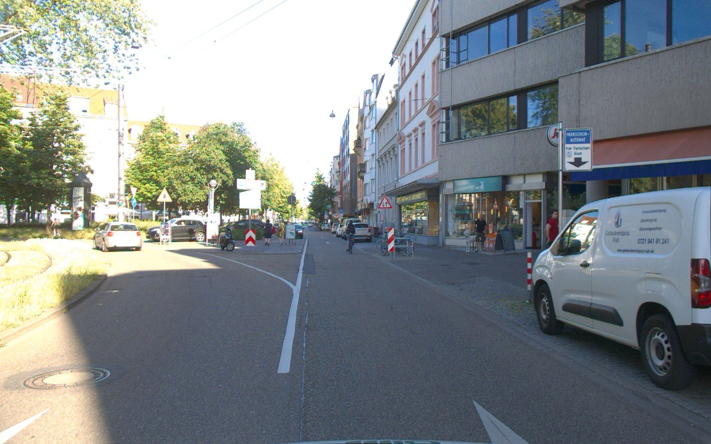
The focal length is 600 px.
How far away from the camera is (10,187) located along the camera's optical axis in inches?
2350

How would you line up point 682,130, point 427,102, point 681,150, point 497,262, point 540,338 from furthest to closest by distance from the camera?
1. point 427,102
2. point 497,262
3. point 682,130
4. point 681,150
5. point 540,338

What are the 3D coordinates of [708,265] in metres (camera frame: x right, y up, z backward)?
(3.03, -0.39, -5.21)

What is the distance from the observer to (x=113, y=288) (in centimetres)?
1403

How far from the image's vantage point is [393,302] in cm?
1128

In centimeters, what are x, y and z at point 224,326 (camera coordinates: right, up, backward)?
(-199, -150, -871)

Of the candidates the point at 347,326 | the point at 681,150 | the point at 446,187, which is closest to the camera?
the point at 347,326

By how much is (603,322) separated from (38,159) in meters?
52.6

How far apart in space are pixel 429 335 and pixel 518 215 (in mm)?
22377

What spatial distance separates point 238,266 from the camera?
1998 centimetres

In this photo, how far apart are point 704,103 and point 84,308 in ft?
46.1

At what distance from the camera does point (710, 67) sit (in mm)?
14057

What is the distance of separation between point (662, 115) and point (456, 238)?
733 inches

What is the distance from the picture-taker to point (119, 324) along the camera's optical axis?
8963 millimetres

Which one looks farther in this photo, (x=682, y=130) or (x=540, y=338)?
(x=682, y=130)

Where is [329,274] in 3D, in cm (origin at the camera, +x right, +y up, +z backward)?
(-91, -155, -1728)

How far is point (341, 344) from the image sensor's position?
7.44 m

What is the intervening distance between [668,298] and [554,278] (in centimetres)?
253

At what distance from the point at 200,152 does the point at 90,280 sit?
38.0 meters

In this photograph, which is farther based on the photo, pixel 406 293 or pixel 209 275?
pixel 209 275

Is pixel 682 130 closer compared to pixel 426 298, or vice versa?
pixel 426 298

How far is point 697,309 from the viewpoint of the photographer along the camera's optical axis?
5247 millimetres

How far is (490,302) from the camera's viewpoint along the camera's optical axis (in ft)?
37.0
